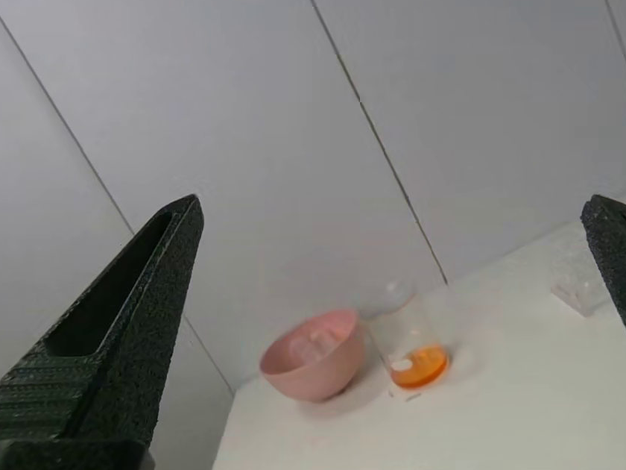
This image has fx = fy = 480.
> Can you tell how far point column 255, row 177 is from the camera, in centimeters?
73.7
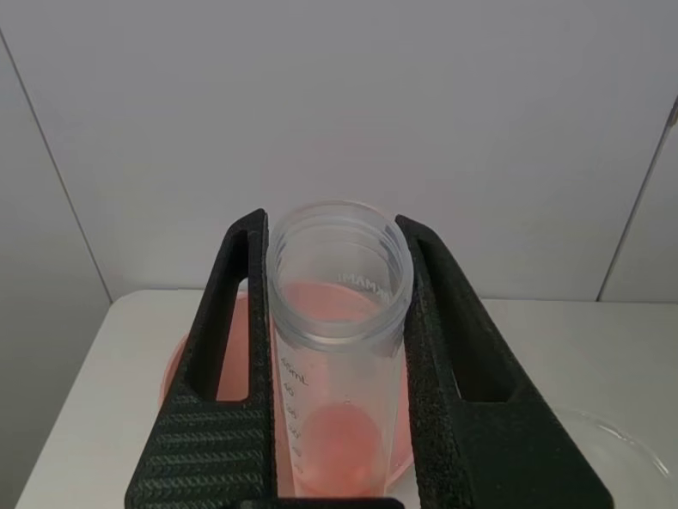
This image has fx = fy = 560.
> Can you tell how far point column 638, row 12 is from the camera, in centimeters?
30.4
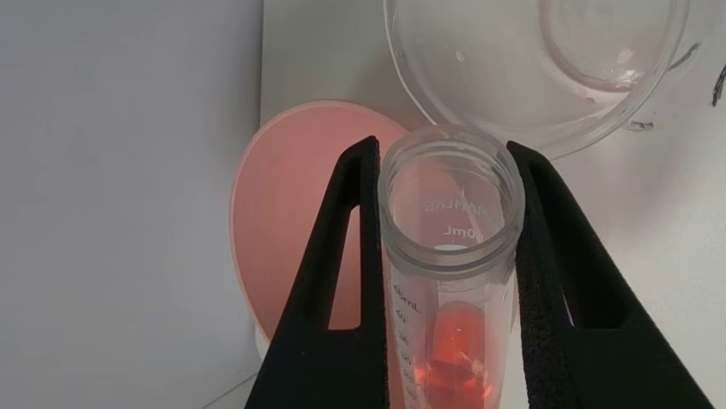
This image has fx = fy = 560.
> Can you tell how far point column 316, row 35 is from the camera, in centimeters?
31.5
